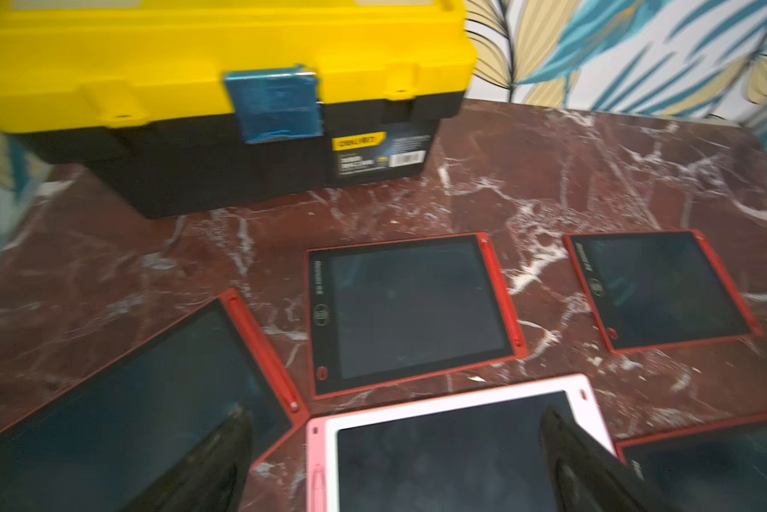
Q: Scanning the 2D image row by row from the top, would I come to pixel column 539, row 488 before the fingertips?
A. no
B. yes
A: A. no
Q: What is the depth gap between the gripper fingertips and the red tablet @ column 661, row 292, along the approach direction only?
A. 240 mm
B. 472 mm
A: A. 240 mm
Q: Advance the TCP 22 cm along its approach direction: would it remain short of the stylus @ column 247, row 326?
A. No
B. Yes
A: A. No
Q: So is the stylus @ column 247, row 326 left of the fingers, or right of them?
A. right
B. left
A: B. left
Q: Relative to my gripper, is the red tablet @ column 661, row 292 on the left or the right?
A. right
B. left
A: A. right
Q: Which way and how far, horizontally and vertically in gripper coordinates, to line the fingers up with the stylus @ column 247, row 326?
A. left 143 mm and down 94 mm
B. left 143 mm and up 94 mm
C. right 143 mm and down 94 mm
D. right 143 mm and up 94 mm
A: A. left 143 mm and down 94 mm
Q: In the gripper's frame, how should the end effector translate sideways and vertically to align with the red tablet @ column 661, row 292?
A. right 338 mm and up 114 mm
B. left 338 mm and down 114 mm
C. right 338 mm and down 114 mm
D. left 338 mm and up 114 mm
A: C. right 338 mm and down 114 mm
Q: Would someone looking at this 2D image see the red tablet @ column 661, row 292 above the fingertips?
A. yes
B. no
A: A. yes
